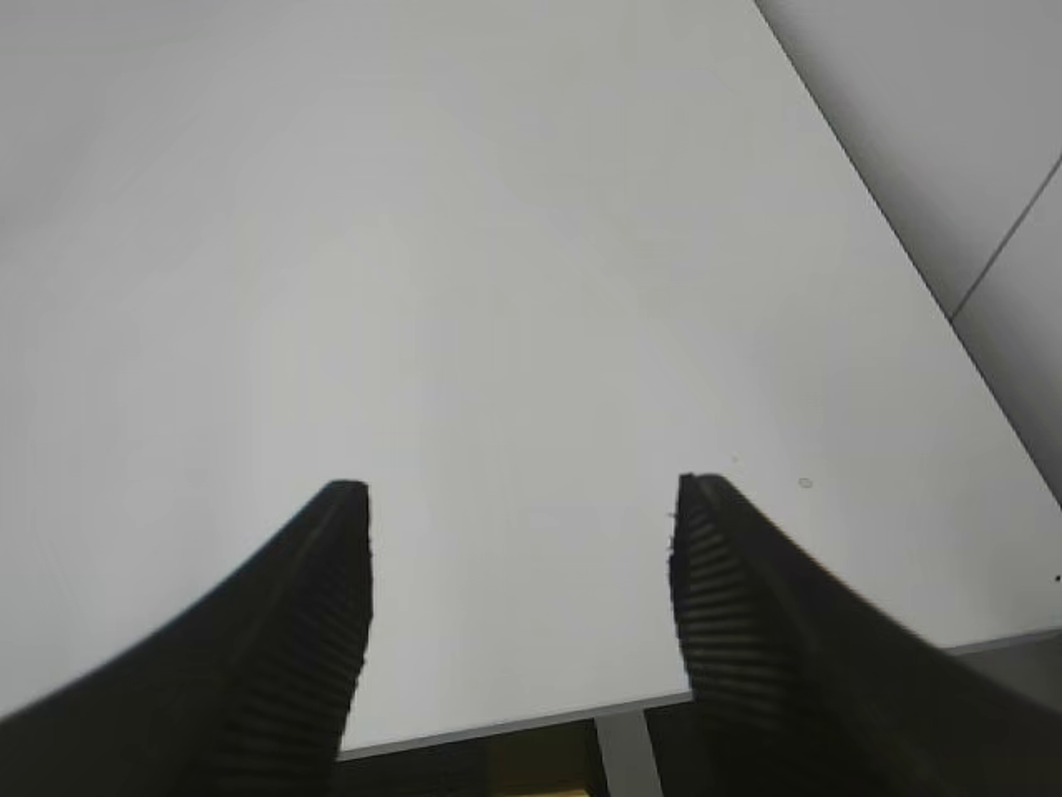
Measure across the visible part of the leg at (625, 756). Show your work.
Physical size ≈ 2.4 cm
Opposite edges: (603, 761), (652, 751)
Size in the image = sqrt((652 - 603)^2 + (761 - 751)^2) = 50 px
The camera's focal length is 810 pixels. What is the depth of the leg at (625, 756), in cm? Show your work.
Distance = focal length * physical size / size in the image = 810 * 2.4 / 50 = 38.9 cm
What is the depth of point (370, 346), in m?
0.426
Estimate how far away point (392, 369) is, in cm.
41.7
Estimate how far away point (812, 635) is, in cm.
7.9
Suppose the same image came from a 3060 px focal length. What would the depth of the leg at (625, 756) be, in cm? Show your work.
Distance = focal length * physical size / size in the image = 3060 * 2.4 / 50 = 146.9 cm
